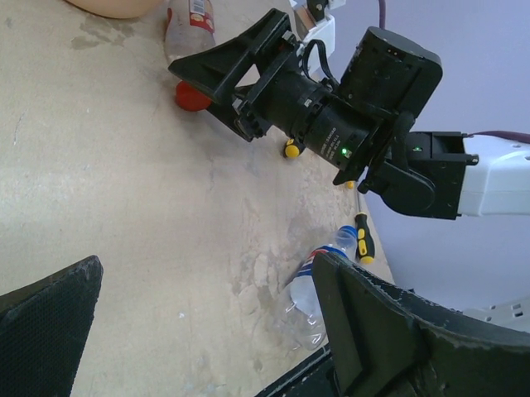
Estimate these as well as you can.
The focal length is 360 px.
With scissors working up from the picture's bottom, which of the red cap at (191, 101) or the bottle at (298, 322) do they reach first?
the bottle
To put the bottle at (298, 322) on the opposite side of the red cap at (191, 101) in the camera's view, should it be moved left or right?
left
Someone told to hand over the right one of the red cap at (191, 101) and the bottle at (298, 322), as seen in this photo, gives the red cap at (191, 101). Was that wrong?
yes
